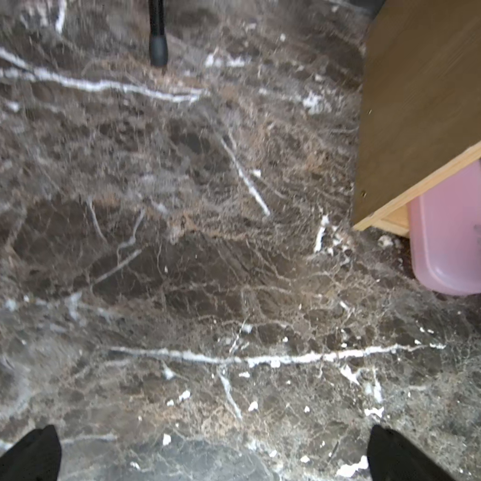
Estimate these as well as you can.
How far is the pink case located at (449, 219) displaced sideways from the gripper fingers? (in centimeters) Round it.
Answer:
right: 21
Forward distance along the gripper's axis, fingertips to the pink case located at (449, 219)? (in centimeters) Round it. Just the number.
Answer:
20
